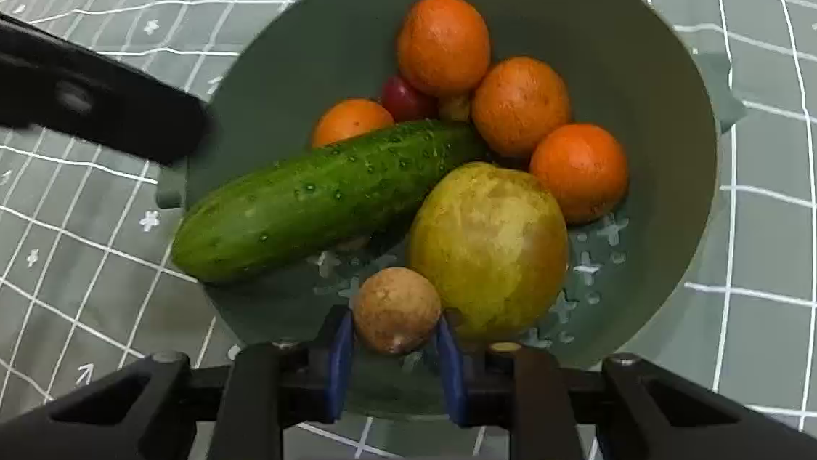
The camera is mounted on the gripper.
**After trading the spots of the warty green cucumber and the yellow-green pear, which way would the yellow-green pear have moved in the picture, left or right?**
Left

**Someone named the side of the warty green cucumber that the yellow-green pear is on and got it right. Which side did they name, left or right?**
Right

